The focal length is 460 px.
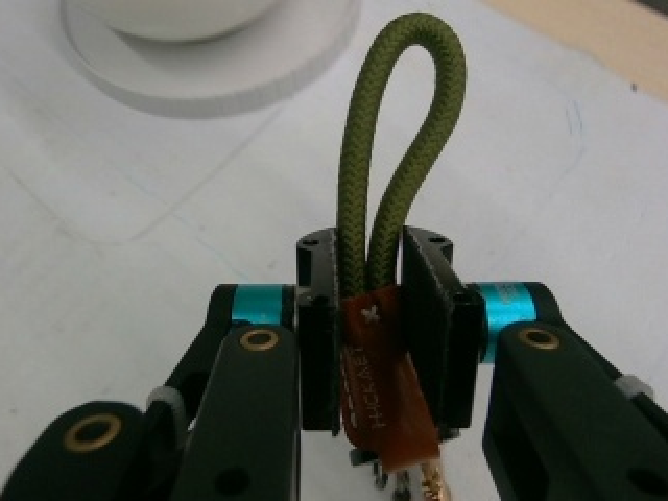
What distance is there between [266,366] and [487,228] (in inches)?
6.50

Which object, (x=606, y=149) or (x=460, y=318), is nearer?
(x=460, y=318)

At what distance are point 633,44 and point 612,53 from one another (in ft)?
0.073

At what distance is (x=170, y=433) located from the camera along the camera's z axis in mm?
61

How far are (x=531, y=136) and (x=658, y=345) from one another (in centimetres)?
10.7

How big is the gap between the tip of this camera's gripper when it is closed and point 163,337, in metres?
0.113

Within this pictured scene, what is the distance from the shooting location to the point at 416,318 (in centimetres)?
9.1

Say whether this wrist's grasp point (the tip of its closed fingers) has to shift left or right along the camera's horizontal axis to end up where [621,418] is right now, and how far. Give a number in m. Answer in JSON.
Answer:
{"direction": "right", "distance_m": 0.027}

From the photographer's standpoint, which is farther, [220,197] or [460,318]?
[220,197]

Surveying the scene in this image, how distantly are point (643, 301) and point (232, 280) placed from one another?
0.571 feet

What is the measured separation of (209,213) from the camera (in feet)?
0.689

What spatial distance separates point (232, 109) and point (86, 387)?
0.144 m

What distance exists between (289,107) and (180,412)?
0.194m

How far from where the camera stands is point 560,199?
0.210 metres

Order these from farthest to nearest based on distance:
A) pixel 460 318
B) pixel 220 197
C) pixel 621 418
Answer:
1. pixel 220 197
2. pixel 460 318
3. pixel 621 418

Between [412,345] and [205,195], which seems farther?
[205,195]

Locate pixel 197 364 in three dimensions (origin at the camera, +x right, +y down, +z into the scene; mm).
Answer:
(-22, 18, 72)

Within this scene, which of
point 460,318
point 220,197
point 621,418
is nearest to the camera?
point 621,418

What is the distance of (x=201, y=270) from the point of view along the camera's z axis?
0.655 feet

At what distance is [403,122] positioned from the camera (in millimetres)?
228

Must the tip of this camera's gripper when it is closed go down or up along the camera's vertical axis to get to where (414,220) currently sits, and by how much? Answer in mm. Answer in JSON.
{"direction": "up", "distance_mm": 20}

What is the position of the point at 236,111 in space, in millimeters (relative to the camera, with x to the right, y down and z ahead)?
(-49, -70, 229)

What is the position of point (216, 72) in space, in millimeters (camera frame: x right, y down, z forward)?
(-59, -90, 225)

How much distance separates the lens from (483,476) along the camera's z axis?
16.7 cm

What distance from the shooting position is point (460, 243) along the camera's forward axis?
0.664 feet

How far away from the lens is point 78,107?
0.235 metres

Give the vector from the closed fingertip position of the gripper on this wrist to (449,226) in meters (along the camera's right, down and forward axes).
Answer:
(0.046, -0.017, 0.093)
